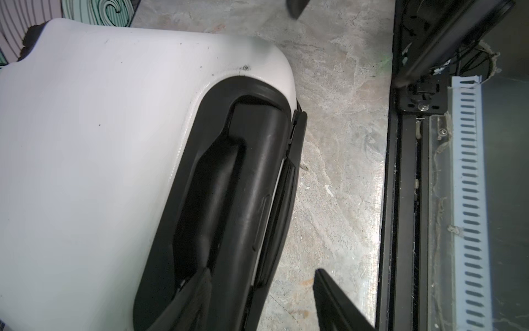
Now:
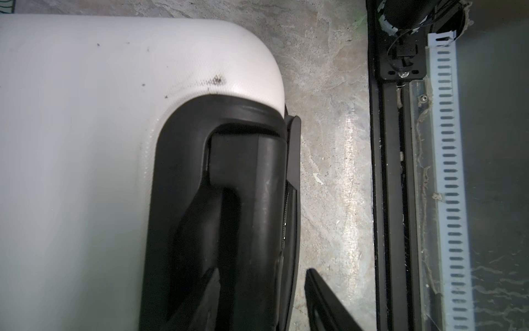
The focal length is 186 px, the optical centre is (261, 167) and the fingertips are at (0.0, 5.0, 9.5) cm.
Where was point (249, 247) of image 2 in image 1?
[246, 179]
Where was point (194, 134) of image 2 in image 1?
[225, 98]
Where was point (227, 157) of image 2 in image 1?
[243, 118]
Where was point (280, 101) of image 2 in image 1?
[288, 91]
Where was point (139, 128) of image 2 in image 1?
[191, 91]
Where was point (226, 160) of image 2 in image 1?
[242, 119]
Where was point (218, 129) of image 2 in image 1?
[241, 98]
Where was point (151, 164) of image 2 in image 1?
[194, 112]
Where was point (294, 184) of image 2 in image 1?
[295, 163]
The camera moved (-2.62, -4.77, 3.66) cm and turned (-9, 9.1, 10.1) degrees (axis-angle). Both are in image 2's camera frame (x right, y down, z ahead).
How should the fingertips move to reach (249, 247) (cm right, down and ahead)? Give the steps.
In image 1: (246, 179)
Lens distortion: small
With the camera's turn undone = (246, 179) rotated by (9, -9.1, -10.1) degrees = (215, 155)
Parallax in y = 155 - 247 = -92 px
Pixels from centre = 155 - 167 = -12 px
Depth = (focal length × move down - pixels from centre × move ahead) / parallax = (186 × (-4.77) - (-12) × 3.66) / (-92) = (-887.22 - (-43.92)) / (-92) = -843.3 / (-92) = 9.2 cm
Right of the camera ≈ -0.6 cm
Down from the camera ≈ 3.7 cm
Offset = (right, down, depth) - fingertips = (-0.6, 3.7, 9.2) - (0.0, 5.0, 9.5) = (-0.6, -1.3, -0.3) cm
Would closing now pinch that exact spot? maybe
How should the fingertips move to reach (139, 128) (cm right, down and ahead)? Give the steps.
In image 1: (191, 91)
Lens distortion: small, but non-square pixels can throw off triangulation
Estimated depth ≈ 10.3 cm
Right of the camera ≈ -6.8 cm
Down from the camera ≈ -2.0 cm
Offset = (right, down, depth) - fingertips = (-6.8, -2.0, 10.3) - (0.0, 5.0, 9.5) = (-6.8, -7.0, 0.8) cm
Would closing now pinch that exact spot? no
